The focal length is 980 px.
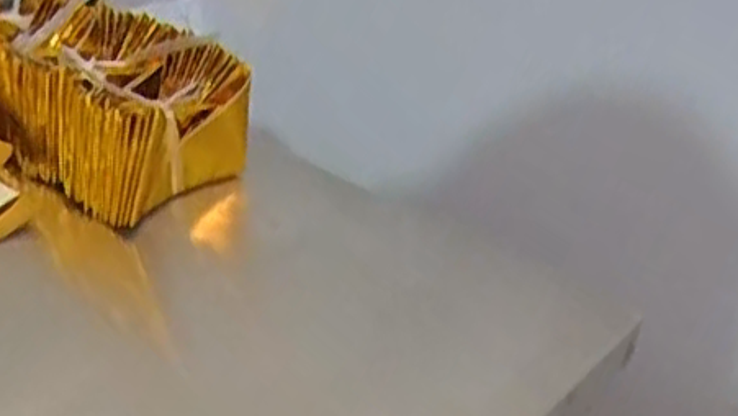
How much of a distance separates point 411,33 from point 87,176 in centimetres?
40.1

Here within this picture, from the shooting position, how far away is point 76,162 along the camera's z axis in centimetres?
53.7

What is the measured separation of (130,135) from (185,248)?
0.251 ft

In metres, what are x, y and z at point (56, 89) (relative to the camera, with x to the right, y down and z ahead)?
(-0.172, -0.065, 0.533)

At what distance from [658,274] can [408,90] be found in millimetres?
289

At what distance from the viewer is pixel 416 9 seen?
0.822m

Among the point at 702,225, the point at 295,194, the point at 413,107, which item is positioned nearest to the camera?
the point at 295,194

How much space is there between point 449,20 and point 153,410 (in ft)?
1.581

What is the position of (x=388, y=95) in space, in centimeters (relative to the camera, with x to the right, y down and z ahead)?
(1.9, -11.1, 96.9)

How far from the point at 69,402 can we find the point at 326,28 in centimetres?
59.0

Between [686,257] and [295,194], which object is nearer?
[295,194]

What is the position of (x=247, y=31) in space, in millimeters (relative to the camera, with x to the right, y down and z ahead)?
(-124, -180, 996)

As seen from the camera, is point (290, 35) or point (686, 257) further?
point (290, 35)

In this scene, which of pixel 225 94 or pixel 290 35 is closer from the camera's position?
pixel 225 94

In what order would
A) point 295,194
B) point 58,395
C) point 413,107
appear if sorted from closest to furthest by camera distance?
1. point 58,395
2. point 295,194
3. point 413,107

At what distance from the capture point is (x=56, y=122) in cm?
54.1

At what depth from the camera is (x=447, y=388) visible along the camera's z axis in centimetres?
44.8

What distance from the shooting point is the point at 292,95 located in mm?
1057

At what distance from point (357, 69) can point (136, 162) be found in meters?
0.471

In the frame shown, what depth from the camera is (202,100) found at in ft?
1.846

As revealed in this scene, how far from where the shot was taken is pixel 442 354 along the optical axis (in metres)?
0.467

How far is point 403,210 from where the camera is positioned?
1.907ft

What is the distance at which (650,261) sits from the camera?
2.701ft
